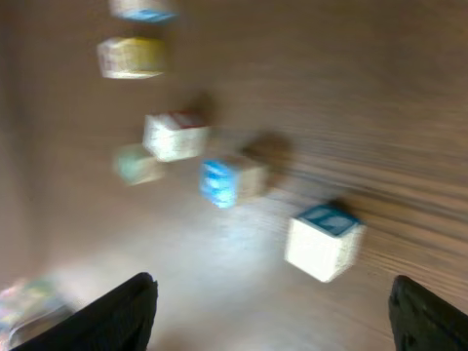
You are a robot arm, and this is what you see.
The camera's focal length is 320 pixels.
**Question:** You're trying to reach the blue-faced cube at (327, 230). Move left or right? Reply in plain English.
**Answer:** Relative to the end effector, the blue-faced cube at (327, 230) falls on the right.

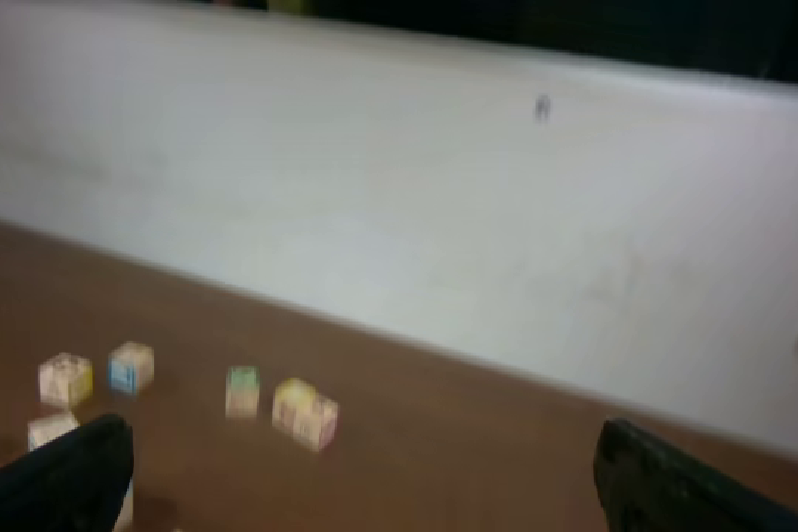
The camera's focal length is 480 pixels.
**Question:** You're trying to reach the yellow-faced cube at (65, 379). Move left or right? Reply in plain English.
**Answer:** Relative to the end effector, the yellow-faced cube at (65, 379) falls on the left.

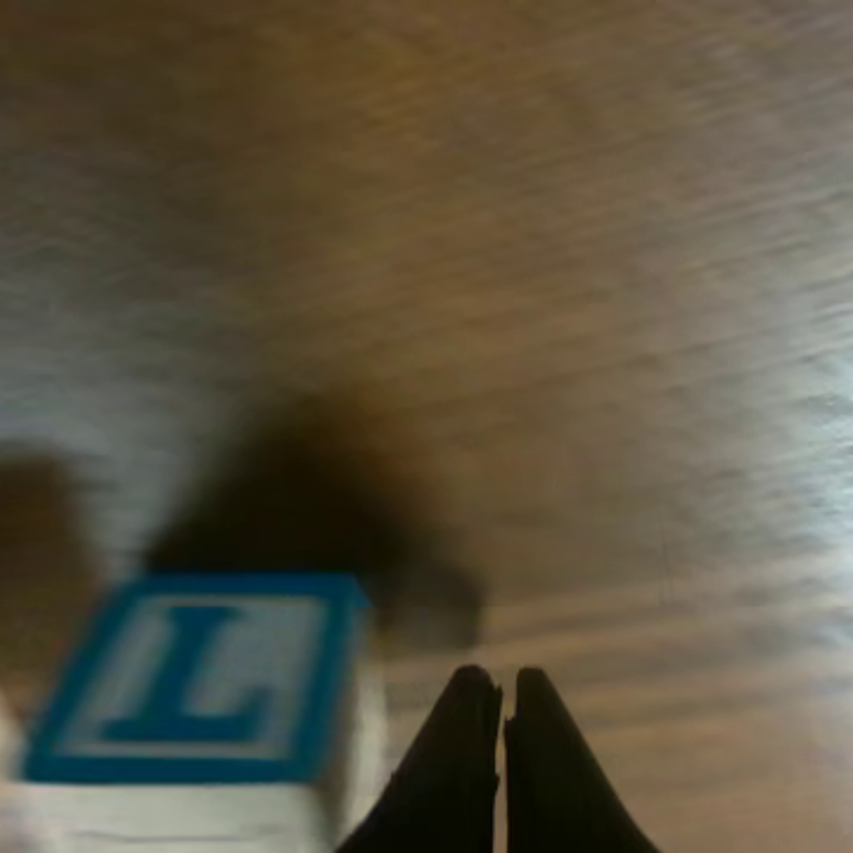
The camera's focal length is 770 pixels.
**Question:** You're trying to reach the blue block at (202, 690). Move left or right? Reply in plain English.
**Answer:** Relative to the end effector, the blue block at (202, 690) falls on the left.

